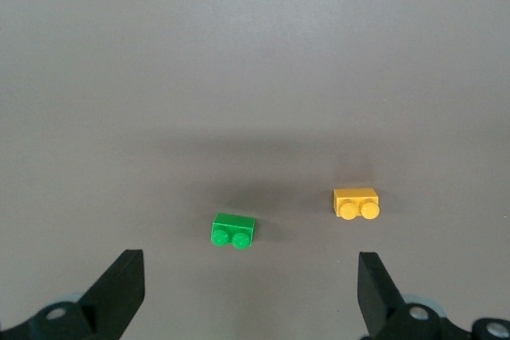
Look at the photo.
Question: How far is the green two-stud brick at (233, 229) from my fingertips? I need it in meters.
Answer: 0.400 m

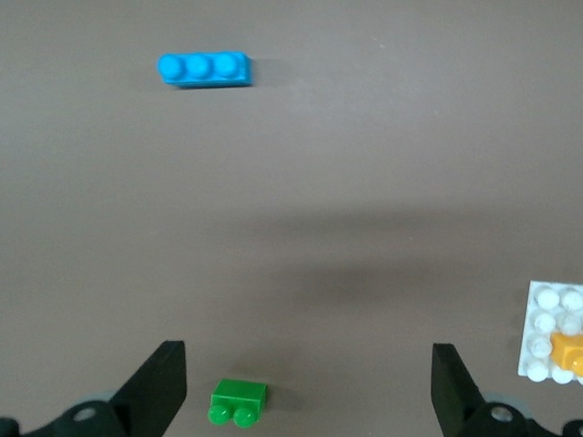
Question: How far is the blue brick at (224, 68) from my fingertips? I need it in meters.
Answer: 0.377 m

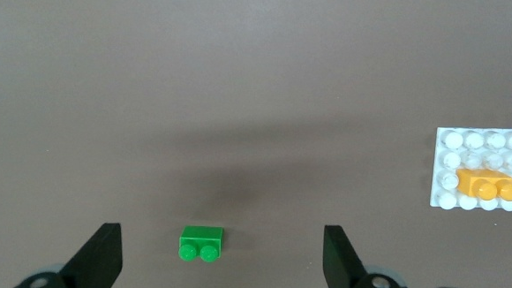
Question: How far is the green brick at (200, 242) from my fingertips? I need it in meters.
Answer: 0.383 m

